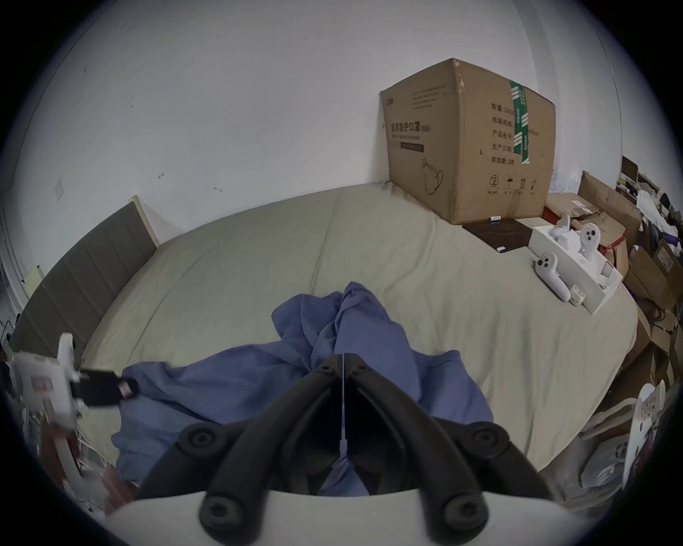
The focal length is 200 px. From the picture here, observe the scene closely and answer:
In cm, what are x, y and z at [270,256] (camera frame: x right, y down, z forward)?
(-19.5, -4.6, 53.2)

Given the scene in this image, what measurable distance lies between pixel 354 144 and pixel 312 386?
107.0cm

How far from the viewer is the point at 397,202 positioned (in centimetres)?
71.7

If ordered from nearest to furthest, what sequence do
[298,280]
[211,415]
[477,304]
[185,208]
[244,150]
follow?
[211,415], [477,304], [298,280], [244,150], [185,208]

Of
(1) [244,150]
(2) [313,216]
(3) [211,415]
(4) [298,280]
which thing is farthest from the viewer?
(1) [244,150]

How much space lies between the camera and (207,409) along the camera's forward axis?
205mm

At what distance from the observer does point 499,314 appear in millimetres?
278

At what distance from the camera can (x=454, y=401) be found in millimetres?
173

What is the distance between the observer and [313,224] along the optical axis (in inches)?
25.70

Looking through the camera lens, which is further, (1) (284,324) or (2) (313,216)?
(2) (313,216)

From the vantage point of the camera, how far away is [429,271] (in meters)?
0.391

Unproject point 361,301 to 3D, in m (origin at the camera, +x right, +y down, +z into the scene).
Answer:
(0.029, 0.041, 0.285)

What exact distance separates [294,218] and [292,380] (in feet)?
1.995

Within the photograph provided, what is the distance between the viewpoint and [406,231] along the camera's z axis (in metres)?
0.532

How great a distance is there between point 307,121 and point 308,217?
1.743 ft

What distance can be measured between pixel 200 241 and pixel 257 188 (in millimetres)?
406

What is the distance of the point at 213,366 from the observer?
0.265 metres

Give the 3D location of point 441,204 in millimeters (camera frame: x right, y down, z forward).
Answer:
(326, -224, 581)

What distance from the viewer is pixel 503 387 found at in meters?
0.187

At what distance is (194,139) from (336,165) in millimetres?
781

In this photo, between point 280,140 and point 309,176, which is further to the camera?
point 309,176

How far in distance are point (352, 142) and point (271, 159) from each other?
0.414 m

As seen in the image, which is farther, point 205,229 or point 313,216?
point 205,229
